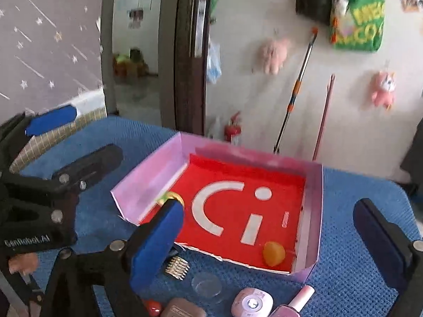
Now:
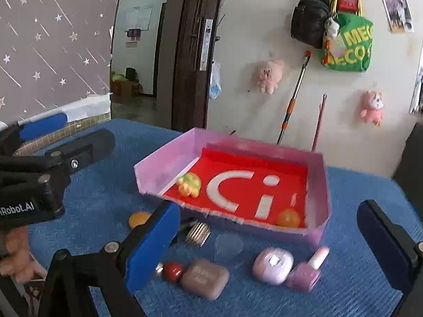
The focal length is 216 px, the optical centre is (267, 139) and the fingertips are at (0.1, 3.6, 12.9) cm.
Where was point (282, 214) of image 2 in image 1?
[268, 245]
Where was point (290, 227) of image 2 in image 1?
[273, 267]
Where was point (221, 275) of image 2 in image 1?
out of view
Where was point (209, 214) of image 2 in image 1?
[187, 248]
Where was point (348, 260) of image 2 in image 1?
[336, 296]
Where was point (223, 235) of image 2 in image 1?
[202, 272]
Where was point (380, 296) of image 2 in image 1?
out of view
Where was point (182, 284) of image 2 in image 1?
out of view
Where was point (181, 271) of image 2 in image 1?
[159, 309]
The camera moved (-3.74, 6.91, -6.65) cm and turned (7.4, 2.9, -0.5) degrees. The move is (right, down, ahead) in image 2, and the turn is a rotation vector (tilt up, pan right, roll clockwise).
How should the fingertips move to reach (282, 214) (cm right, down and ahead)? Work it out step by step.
Same point in image 1: (268, 245)
Lens distortion: too large to triangulate
Depth ≈ 32.4 cm
Right of the camera ≈ 2.2 cm
Down from the camera ≈ 11.8 cm
Offset = (right, down, depth) - fingertips = (2.2, 11.8, 32.4) - (0.1, 3.6, 12.9) = (2.1, 8.2, 19.5) cm
Between the fingers? no
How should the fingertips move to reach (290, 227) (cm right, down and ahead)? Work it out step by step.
Same point in image 1: (273, 267)
Lens distortion: too large to triangulate
Depth ≈ 30.4 cm
Right of the camera ≈ 3.3 cm
Down from the camera ≈ 13.2 cm
Offset = (right, down, depth) - fingertips = (3.3, 13.2, 30.4) - (0.1, 3.6, 12.9) = (3.2, 9.6, 17.5) cm
Between the fingers? no
